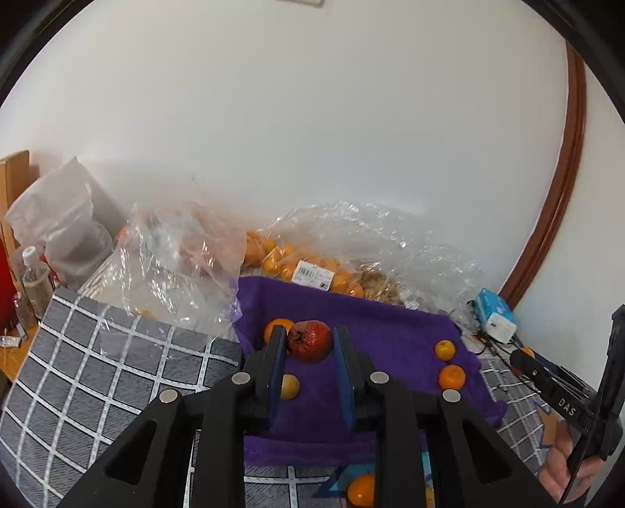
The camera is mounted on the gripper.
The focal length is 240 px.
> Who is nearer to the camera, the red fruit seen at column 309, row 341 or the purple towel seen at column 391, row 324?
The red fruit
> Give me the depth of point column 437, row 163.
39.3 cm
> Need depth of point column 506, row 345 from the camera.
42.0 cm
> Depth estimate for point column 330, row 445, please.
14.8 cm
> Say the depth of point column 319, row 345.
10.9 cm
